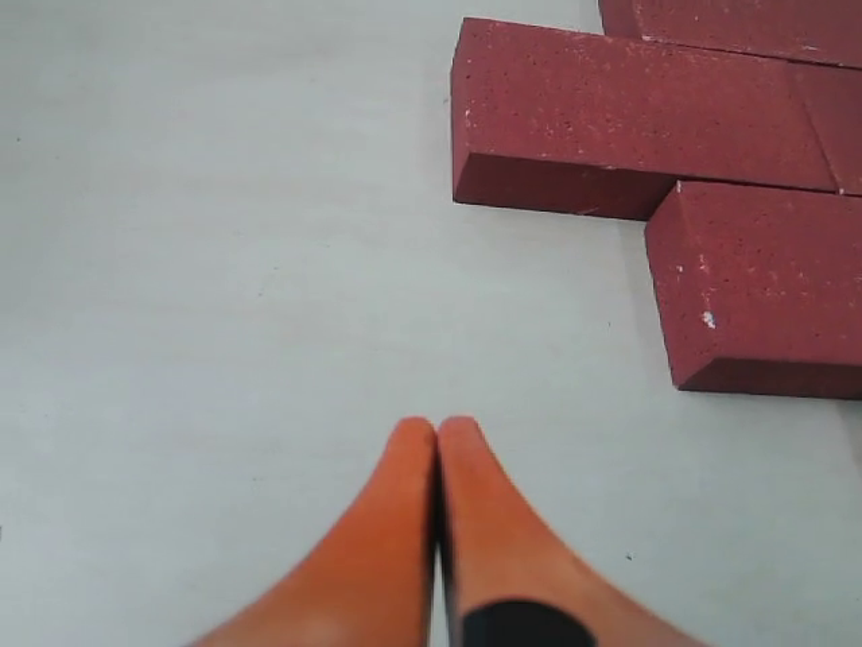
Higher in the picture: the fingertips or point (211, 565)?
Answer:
the fingertips
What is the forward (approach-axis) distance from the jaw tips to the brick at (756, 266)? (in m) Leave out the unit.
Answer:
0.261
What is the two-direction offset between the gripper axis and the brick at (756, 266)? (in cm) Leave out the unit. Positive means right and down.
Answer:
(+18.5, +4.7)
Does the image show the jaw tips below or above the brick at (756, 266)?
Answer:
below
